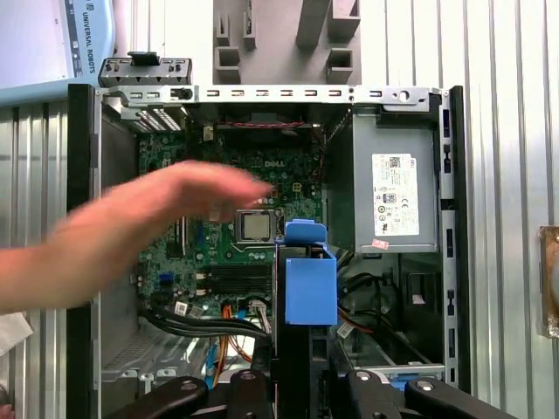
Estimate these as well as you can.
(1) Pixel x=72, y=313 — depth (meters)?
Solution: Approximately 0.293 m.
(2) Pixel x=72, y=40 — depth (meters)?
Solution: Approximately 0.442 m.
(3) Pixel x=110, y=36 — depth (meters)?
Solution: Approximately 0.440 m.
